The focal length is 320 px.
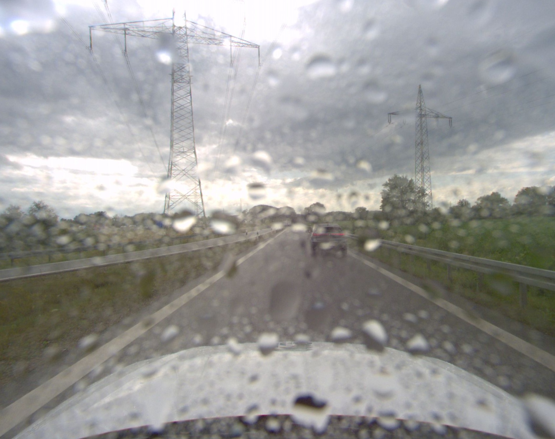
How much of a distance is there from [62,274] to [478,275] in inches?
477

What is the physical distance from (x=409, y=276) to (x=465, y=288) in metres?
1.91

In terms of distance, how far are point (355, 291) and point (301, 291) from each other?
1202mm

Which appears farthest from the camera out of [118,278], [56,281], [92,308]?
[118,278]

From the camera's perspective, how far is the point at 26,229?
63293 millimetres

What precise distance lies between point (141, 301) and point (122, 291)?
1633 mm

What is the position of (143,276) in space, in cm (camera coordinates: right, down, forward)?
(-452, 192, 1083)

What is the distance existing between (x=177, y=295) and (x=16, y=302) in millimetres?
3928

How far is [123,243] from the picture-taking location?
2307 cm

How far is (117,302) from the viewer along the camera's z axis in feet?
20.9

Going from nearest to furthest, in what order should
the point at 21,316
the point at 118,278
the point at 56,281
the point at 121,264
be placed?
the point at 21,316 < the point at 56,281 < the point at 118,278 < the point at 121,264

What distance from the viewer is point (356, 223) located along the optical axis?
115 ft

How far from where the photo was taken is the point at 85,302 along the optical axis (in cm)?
686

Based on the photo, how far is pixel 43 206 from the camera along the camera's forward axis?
6662 cm

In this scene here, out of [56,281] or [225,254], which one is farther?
[225,254]

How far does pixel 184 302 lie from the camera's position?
20.6 ft

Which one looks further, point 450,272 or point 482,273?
point 450,272

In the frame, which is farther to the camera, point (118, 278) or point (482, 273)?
point (118, 278)

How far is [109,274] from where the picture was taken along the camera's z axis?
422 inches

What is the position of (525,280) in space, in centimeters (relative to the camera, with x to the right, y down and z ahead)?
(421, 102, 530)

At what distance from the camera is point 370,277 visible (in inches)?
346

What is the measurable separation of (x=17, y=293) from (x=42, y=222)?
70.3 meters

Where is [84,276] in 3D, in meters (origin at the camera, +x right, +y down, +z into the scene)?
(-6.06, 1.79, 10.06)
